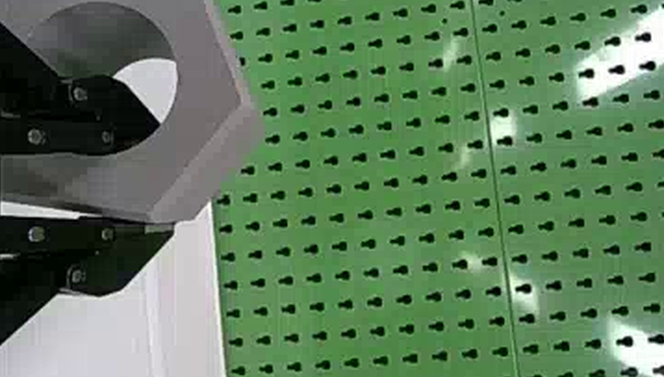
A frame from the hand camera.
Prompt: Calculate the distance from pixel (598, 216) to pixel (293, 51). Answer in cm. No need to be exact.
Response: 59 centimeters.

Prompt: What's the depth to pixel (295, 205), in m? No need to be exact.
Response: 0.70 meters.

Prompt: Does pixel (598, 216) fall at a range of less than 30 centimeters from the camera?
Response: No.

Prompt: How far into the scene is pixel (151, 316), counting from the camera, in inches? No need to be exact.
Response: 19 inches.

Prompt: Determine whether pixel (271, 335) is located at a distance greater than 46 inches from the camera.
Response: No.

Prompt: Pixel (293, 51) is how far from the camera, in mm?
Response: 724 millimeters.

